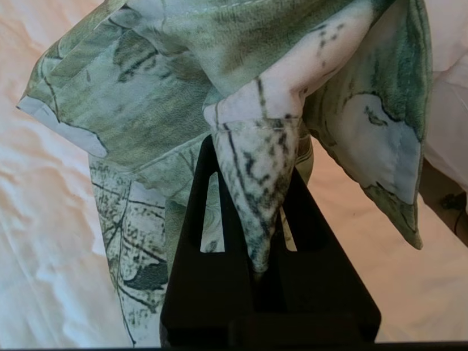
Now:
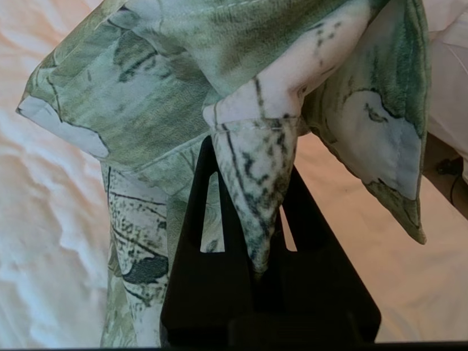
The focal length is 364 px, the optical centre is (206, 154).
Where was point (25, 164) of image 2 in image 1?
[63, 176]
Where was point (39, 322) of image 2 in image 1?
[71, 320]
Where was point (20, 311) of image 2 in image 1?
[54, 309]
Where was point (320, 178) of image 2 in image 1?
[330, 202]
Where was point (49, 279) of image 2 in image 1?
[81, 282]
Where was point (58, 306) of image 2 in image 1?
[89, 306]
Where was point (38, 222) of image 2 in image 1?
[73, 229]
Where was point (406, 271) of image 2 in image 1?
[410, 293]
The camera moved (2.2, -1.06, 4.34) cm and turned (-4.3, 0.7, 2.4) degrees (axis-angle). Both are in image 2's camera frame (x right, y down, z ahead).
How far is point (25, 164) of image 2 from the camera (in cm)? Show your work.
Match in image 1: (63, 176)
Lens distortion: small
Without the rotation = (63, 176) rotated by (4.3, -0.7, -2.4) degrees = (59, 155)
Shift in x = 59 - 25 = 34 px
Pixels from centre = 59 - 206 = -147 px
Depth = (focal length · move right - pixels from centre · move ahead) / shift = (364 · 2.2 - (-147) · 4.34) / 34 = (800.8 - (-637.98)) / 34 = 1438.78 / 34 = 42.3 cm
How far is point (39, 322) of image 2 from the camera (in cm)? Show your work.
Match in image 1: (71, 320)
Lens distortion: small
Without the rotation = (71, 320) rotated by (4.3, -0.7, -2.4) degrees = (77, 294)
Shift in x = 77 - 39 = 38 px
Pixels from centre = 77 - 206 = -129 px
Depth = (focal length · move right - pixels from centre · move ahead) / shift = (364 · 2.2 - (-129) · 4.34) / 38 = (800.8 - (-559.86)) / 38 = 1360.66 / 38 = 35.8 cm
